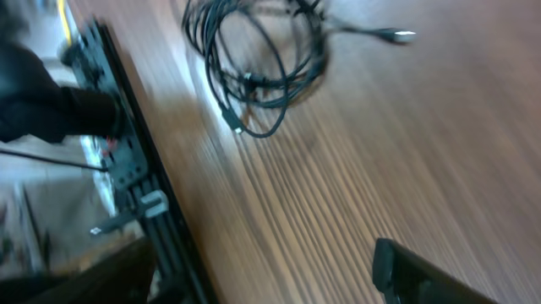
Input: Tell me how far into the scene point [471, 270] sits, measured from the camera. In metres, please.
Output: 0.225 m
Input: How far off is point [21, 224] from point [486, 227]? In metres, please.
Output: 2.331 m
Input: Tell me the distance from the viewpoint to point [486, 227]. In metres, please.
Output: 0.220 m
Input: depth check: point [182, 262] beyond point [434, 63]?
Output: yes
